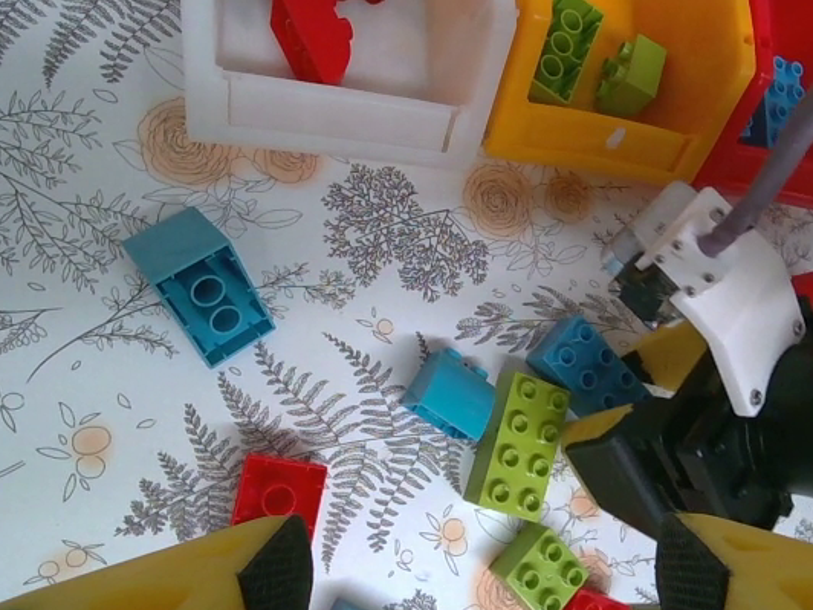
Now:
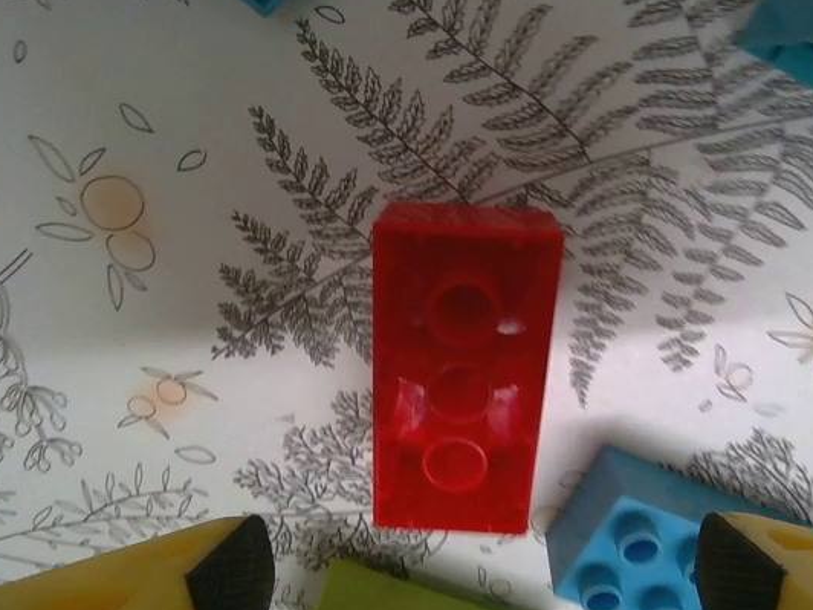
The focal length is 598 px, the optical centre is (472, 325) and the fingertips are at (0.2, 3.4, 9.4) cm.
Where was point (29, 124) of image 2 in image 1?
[63, 397]
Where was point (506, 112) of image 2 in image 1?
[305, 419]
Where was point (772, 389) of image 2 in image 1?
[423, 564]
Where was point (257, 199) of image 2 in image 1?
[174, 446]
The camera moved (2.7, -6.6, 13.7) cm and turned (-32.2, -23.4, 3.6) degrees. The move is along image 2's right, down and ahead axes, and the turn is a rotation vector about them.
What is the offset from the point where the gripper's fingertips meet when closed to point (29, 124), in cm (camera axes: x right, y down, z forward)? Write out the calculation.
In image 1: (63, 397)
Lens distortion: small
Without the rotation = (63, 397) rotated by (32.2, 23.4, -3.6) degrees = (337, 72)
Parallax in x = 337 − 29 = 308 px
Pixels from centre = 337 − 472 = -135 px
Depth = (focal length × move right − pixels from centre × move ahead) ÷ parallax = (598 × 2.7 − (-135) × 13.7) ÷ 308 = (1614.6 − (-1849.5)) ÷ 308 = 3464.1 ÷ 308 = 11.2 cm
Right of the camera = (x − centre x) × depth ÷ focal length = (29 − 472) × 11.2 ÷ 598 = -8.3 cm
Down from the camera = (y − centre y) × depth ÷ focal length = (124 − 325) × 11.2 ÷ 598 = -3.8 cm
From the fingertips = (right, down, depth) − fingertips = (-8.3, -3.8, 11.2) − (0.2, 3.4, 9.4) = (-8.5, -7.2, 1.8) cm
If I closed now, would that point be between the fingertips? no
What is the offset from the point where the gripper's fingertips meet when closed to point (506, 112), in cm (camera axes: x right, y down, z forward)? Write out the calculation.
In image 1: (305, 419)
Lens distortion: small
Without the rotation = (305, 419) rotated by (32.2, 23.4, -3.6) degrees = (553, 68)
Parallax in x = 553 − 506 = 47 px
Pixels from centre = 553 − 472 = 81 px
Depth = (focal length × move right − pixels from centre × move ahead) ÷ parallax = (598 × 2.7 − 81 × 13.7) ÷ 47 = (1614.6 − 1109.7) ÷ 47 = 504.9 ÷ 47 = 10.7 cm
Right of the camera = (x − centre x) × depth ÷ focal length = (506 − 472) × 10.7 ÷ 598 = 0.6 cm
Down from the camera = (y − centre y) × depth ÷ focal length = (112 − 325) × 10.7 ÷ 598 = -3.8 cm
From the fingertips = (right, down, depth) − fingertips = (0.6, -3.8, 10.7) − (0.2, 3.4, 9.4) = (0.4, -7.2, 1.3) cm
If I closed now, would that point be between the fingertips? no
